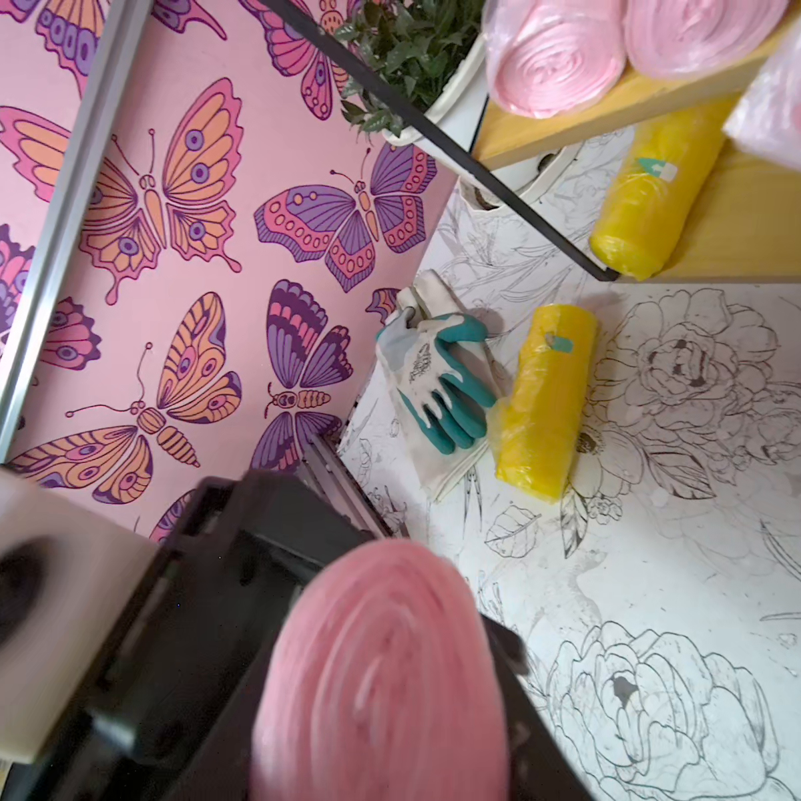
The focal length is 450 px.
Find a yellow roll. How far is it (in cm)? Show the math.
Pixel: (650, 201)
Edge pixels: (626, 159), (700, 193)
Size in pixels = sqrt((700 - 626)^2 + (193 - 159)^2) = 81 px
Real size ≈ 5.4 cm
Distance = focal length * real size / size in pixels = 450 * 5.4 / 81 = 30.0 cm
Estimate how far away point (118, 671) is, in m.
0.110
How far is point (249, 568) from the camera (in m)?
0.125
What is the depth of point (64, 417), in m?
0.555
